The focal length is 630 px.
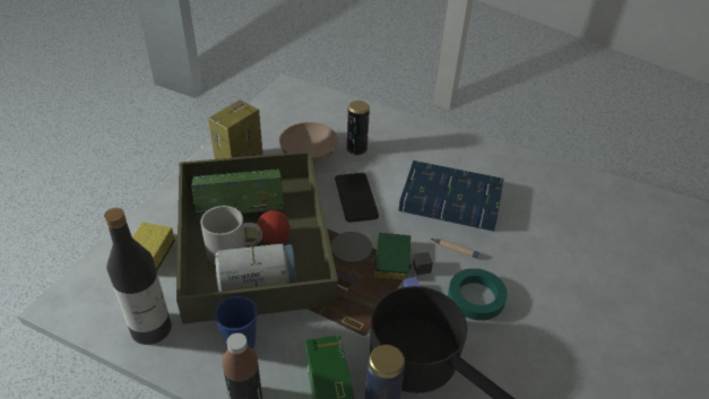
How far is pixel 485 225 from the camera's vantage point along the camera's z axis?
4.621ft

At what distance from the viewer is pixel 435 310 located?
3.901 feet

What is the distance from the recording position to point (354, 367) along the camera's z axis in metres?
1.14

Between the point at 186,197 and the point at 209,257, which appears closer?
the point at 209,257

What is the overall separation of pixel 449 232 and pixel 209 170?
567mm

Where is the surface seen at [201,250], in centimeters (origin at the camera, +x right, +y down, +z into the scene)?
(-32.4, 10.8, 133.6)

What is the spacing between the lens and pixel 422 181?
1.48 m

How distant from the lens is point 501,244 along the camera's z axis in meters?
1.38

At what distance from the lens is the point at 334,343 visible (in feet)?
3.58

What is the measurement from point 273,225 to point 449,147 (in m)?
0.56

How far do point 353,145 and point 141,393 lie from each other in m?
1.07

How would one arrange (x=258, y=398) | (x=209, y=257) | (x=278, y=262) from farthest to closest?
(x=209, y=257), (x=278, y=262), (x=258, y=398)

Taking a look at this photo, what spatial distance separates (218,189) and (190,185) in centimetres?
15.4

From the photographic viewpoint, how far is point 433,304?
46.56 inches

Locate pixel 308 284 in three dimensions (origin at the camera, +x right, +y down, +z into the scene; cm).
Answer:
(-8.8, 16.0, 118.5)

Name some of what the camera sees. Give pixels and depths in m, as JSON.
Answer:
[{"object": "box", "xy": [239, 191], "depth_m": 1.366}, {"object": "bottle", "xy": [242, 375], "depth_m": 0.986}, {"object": "sponge", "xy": [392, 256], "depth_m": 1.311}]

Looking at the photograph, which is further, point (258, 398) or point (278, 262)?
point (278, 262)

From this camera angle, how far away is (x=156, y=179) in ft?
8.89
